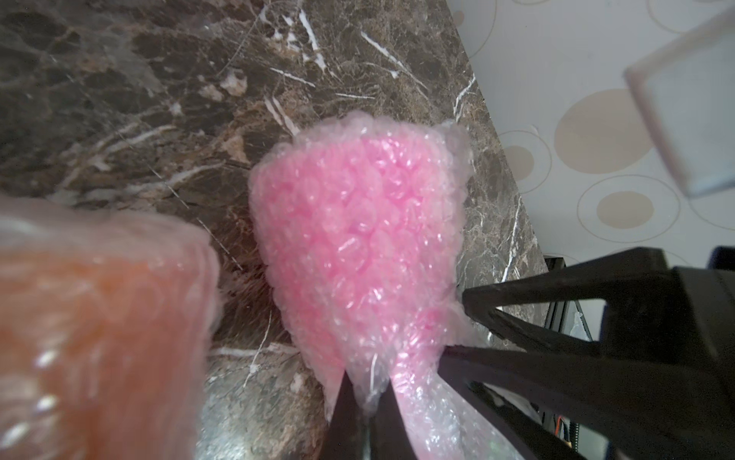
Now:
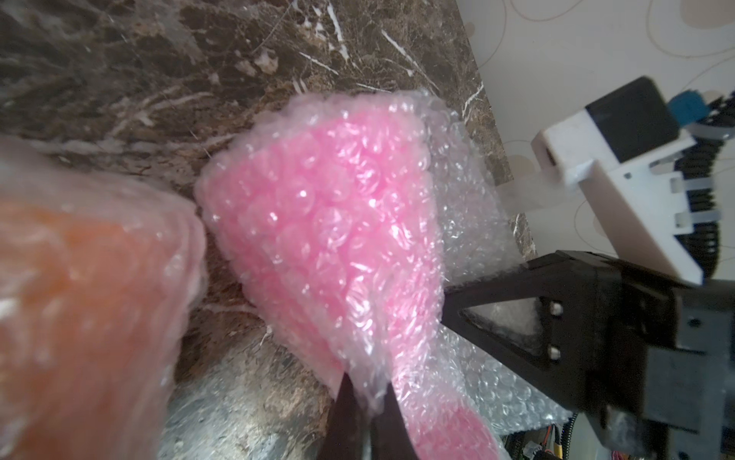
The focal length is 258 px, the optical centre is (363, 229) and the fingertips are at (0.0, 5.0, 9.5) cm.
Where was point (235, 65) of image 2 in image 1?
[198, 92]
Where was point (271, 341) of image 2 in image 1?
[256, 381]
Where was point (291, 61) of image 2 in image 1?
[261, 79]
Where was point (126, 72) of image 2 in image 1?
[75, 115]
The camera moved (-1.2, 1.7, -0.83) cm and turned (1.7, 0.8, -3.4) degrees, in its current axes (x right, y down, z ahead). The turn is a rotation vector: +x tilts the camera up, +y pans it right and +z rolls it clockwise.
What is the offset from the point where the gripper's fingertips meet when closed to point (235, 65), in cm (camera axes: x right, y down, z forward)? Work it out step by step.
Same point in image 1: (198, 92)
Lens distortion: small
With the camera's turn undone = (198, 92) rotated by (-1.7, -0.8, 3.4) degrees = (204, 91)
Shift in x = 204 - 235 = -31 px
Pixels from centre = 204 - 363 = -159 px
Depth = (focal length * move right - pixels from centre * move ahead) / shift = (258 * (-1.2) - (-159) * (-0.83)) / (-31) = (-309.6 - 131.97) / (-31) = -441.57 / (-31) = 14.2 cm
Right of the camera ~ -7.1 cm
Down from the camera ~ -8.4 cm
From the fingertips = (right, down, depth) - fingertips = (-7.1, -8.4, 14.2) - (0.0, 5.0, 9.5) = (-7.1, -13.4, 4.7) cm
Between the fingers? no
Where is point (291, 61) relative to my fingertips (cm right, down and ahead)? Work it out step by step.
Same point in image 1: (261, 79)
Lens distortion: small
With the camera's turn undone = (261, 79) rotated by (-1.7, -0.8, 3.4) degrees = (267, 83)
Shift in x = 267 - 291 = -24 px
Pixels from centre = 267 - 363 = -96 px
Depth = (focal length * move right - pixels from centre * move ahead) / shift = (258 * (-1.2) - (-96) * (-0.83)) / (-24) = (-309.6 - 79.68) / (-24) = -389.28 / (-24) = 16.2 cm
Right of the camera ~ -4.6 cm
Down from the camera ~ -9.9 cm
From the fingertips = (right, down, depth) - fingertips = (-4.6, -9.9, 16.2) - (0.0, 5.0, 9.5) = (-4.6, -14.9, 6.7) cm
Between the fingers? no
